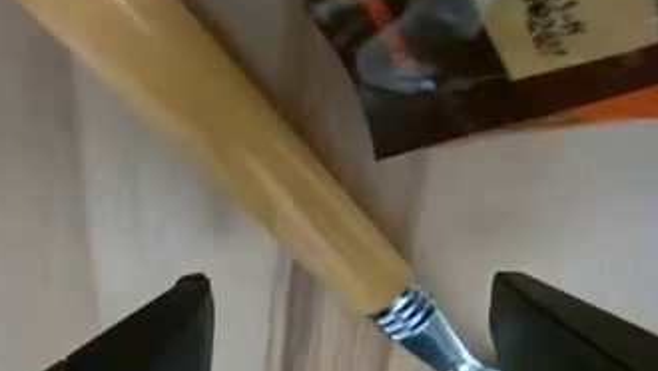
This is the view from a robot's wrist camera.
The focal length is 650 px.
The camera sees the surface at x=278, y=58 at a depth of 102 mm.
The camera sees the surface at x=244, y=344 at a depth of 128 mm.
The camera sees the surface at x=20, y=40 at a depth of 99 mm.
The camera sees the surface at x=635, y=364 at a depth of 78 mm.
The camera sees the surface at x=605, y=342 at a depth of 84 mm.
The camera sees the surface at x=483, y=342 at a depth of 130 mm.
